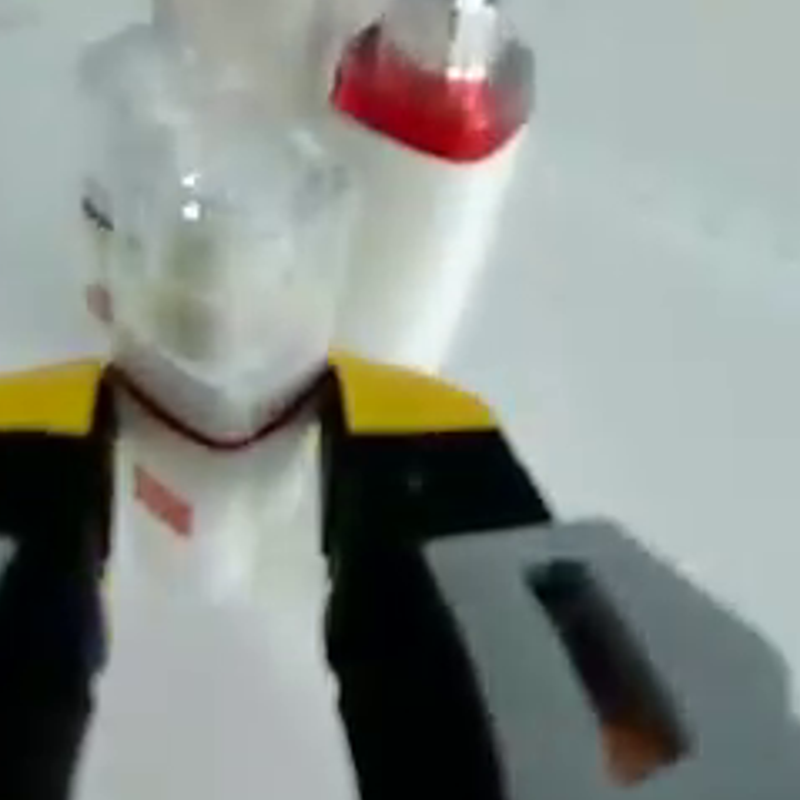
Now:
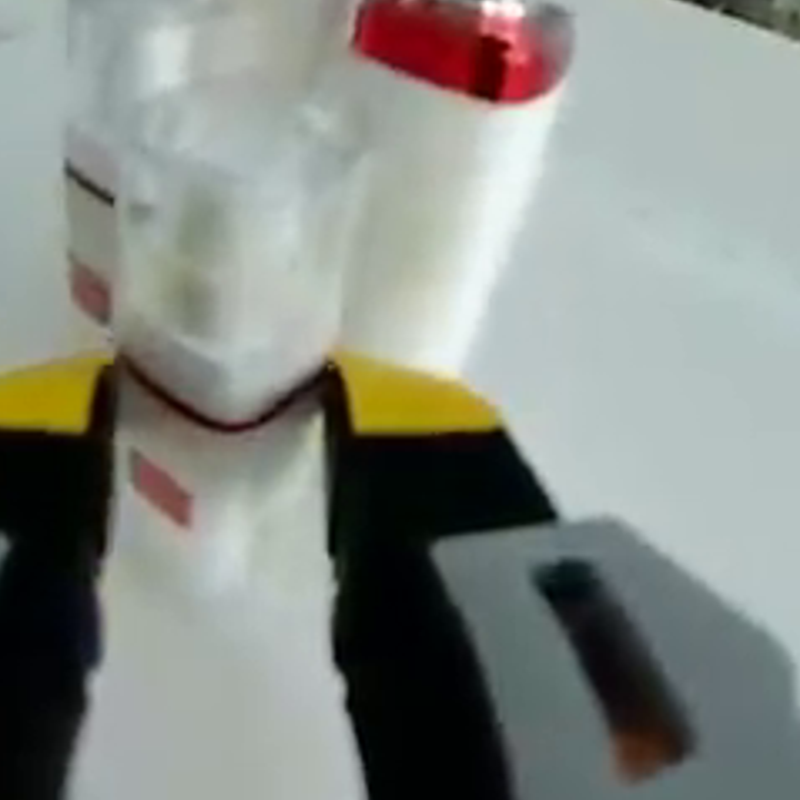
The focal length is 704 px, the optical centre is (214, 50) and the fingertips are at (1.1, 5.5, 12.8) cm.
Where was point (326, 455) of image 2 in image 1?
[322, 456]
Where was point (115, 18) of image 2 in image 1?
[114, 93]
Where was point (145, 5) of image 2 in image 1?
[141, 70]
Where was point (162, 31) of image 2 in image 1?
[155, 95]
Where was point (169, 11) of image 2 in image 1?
[161, 74]
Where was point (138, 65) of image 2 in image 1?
[135, 120]
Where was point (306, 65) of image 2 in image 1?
[295, 95]
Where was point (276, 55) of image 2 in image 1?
[266, 87]
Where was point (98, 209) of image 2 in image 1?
[99, 232]
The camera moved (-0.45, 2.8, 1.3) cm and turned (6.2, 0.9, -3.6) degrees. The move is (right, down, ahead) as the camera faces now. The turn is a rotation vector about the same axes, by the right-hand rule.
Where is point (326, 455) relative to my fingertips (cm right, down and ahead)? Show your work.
Same point in image 1: (322, 456)
Lens distortion: too large to triangulate
Depth by eye ≈ 9.5 cm
Right of the camera ≈ 1.7 cm
Down from the camera ≈ 6.3 cm
Offset = (right, down, depth) - fingertips = (1.7, 6.3, 9.5) - (1.1, 5.5, 12.8) = (0.6, 0.8, -3.3) cm
Would closing now pinch that exact spot? maybe
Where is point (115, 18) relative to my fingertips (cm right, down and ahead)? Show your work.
Same point in image 1: (114, 93)
Lens distortion: small
Corrected for the turn = (114, 93) rotated by (-6.2, -0.9, 3.6) degrees = (96, 164)
Parallax in y = 164 - 18 = 146 px
Pixels from centre = 164 - 50 = 114 px
Depth = (focal length * move down - pixels from centre * move ahead) / parallax = (704 * 2.8 - 114 * 1.3) / 146 = (1971.2 - 148.2) / 146 = 1823 / 146 = 12.5 cm
Right of the camera = (x - centre x) * depth / focal length = (115 - 214) * 12.5 / 704 = -1.8 cm
Down from the camera = (y - centre y) * depth / focal length = (18 - 50) * 12.5 / 704 = -0.6 cm
Offset = (right, down, depth) - fingertips = (-1.8, -0.6, 12.5) - (1.1, 5.5, 12.8) = (-2.9, -6.1, -0.3) cm
Would closing now pinch that exact spot? no
